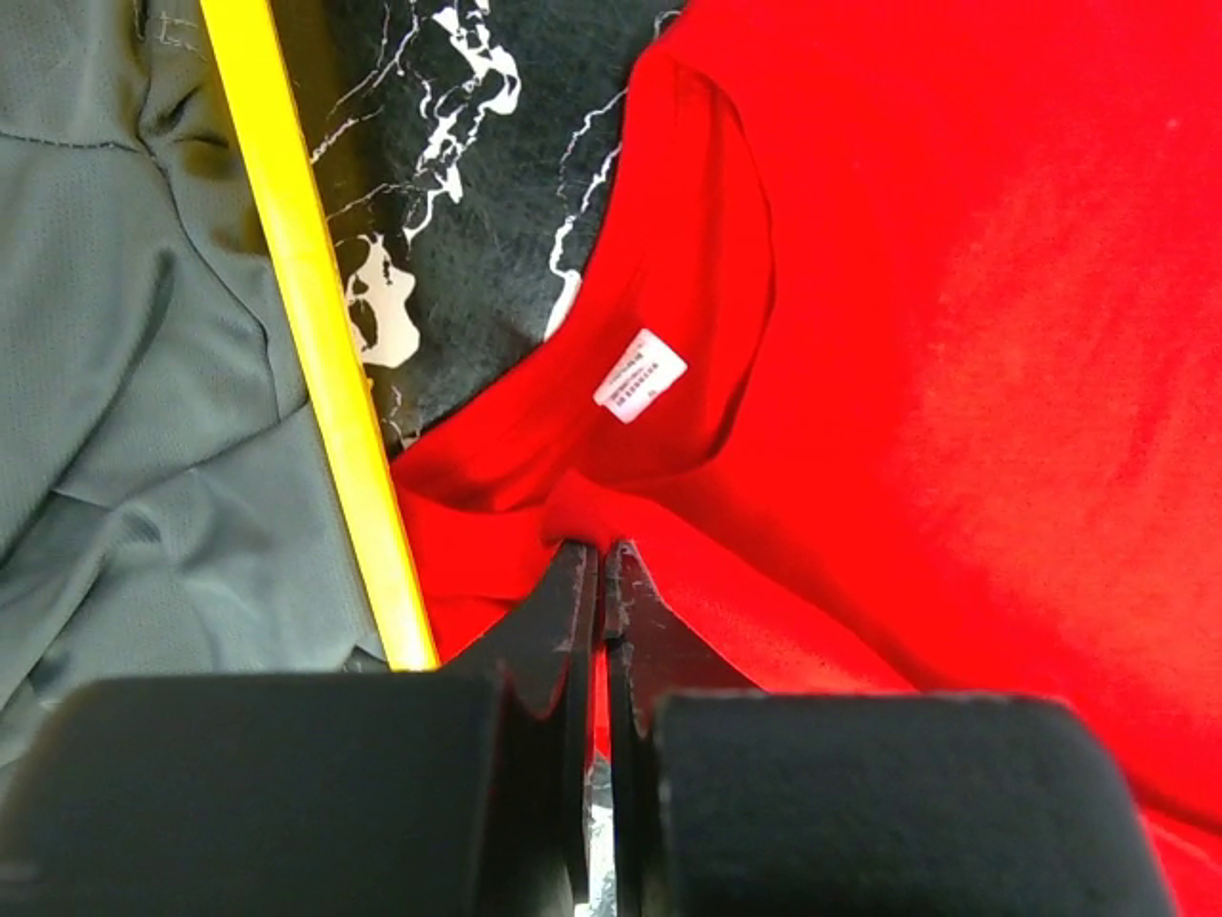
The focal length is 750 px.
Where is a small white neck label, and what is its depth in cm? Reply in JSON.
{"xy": [646, 371], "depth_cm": 24.7}
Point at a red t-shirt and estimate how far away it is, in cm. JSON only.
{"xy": [913, 230], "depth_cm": 25.0}
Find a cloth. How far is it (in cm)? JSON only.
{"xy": [176, 543], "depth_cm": 20.2}
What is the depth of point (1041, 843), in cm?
3.0
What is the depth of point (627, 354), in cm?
24.5
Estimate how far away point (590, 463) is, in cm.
25.2
